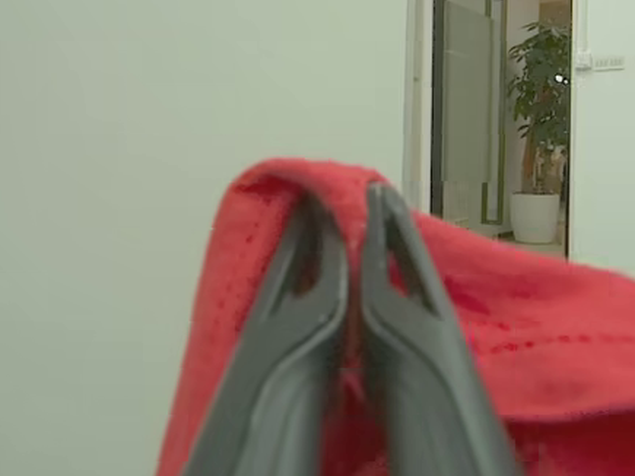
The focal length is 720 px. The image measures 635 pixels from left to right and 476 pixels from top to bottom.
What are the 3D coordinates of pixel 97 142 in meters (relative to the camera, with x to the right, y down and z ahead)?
(-0.209, -0.093, 0.675)

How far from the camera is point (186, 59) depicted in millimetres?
747

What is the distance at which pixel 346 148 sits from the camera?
97.1 centimetres

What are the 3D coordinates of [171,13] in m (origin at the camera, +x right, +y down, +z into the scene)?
(-0.152, -0.235, 0.725)

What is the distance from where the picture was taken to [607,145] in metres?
3.445

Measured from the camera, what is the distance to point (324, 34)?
919 mm

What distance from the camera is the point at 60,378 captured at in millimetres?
675

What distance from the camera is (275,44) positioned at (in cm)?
84.7

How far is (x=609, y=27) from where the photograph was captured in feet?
11.147

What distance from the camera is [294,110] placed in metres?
0.890

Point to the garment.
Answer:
(590,370)
